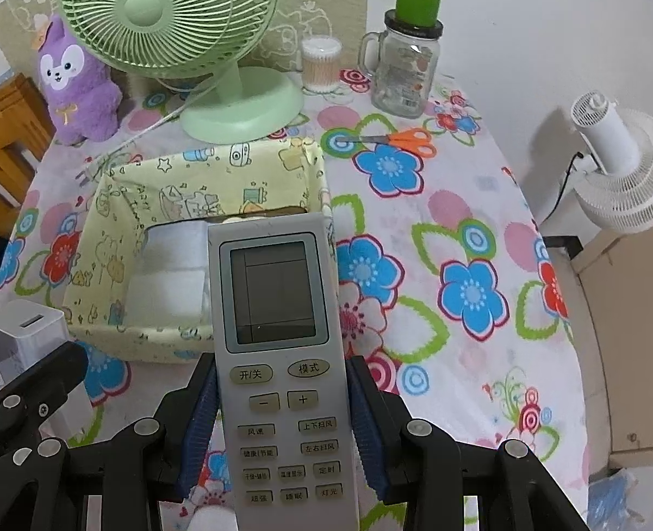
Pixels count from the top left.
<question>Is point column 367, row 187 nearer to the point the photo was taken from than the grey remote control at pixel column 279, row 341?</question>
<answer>No</answer>
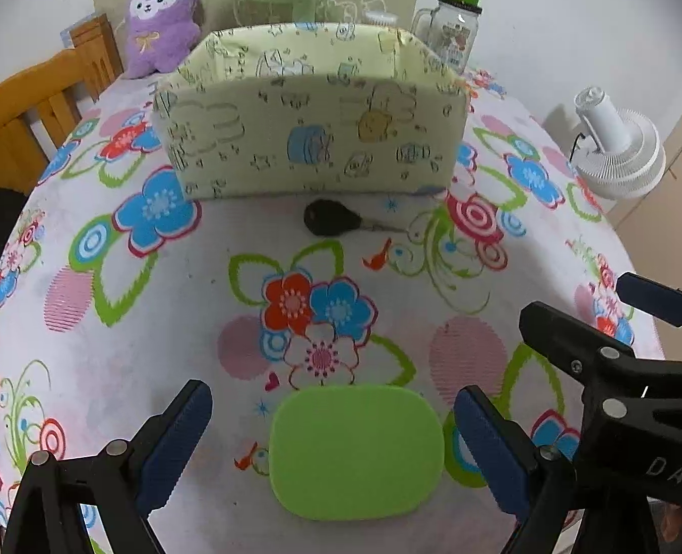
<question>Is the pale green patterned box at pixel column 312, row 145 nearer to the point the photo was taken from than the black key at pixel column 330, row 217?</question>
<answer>Yes</answer>
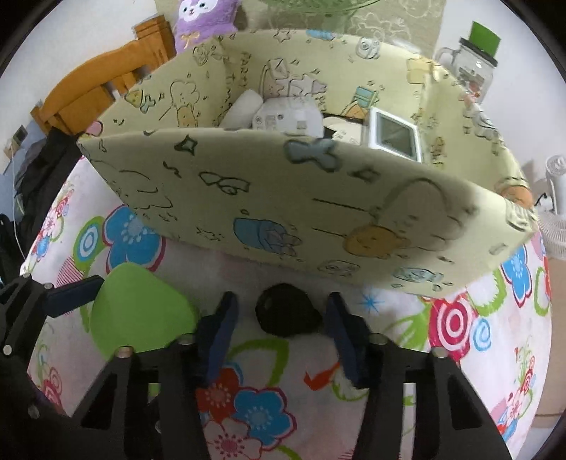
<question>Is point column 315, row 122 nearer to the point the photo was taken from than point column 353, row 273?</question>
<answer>No</answer>
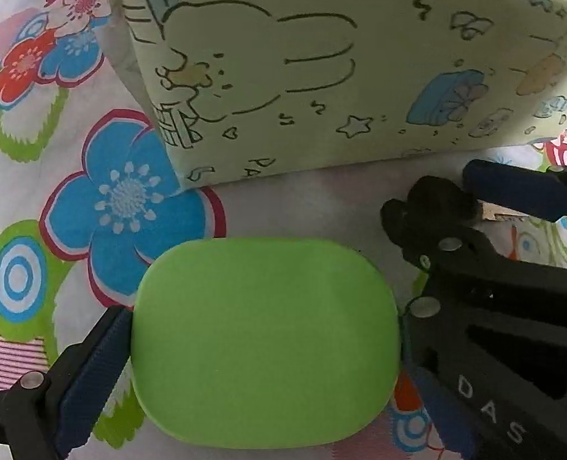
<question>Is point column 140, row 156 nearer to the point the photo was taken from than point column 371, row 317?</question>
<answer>No</answer>
